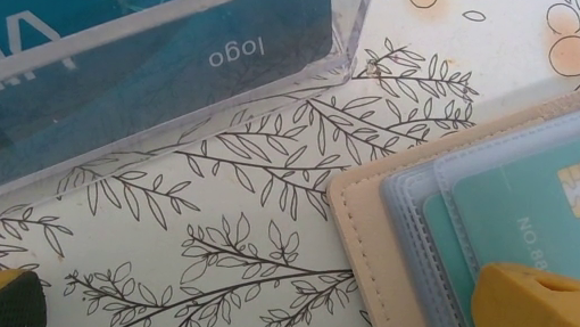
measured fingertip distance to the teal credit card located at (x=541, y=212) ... 66 mm
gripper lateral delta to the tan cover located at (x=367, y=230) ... 26 mm right
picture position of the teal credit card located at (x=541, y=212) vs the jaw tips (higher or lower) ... higher
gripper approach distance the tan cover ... 13 mm
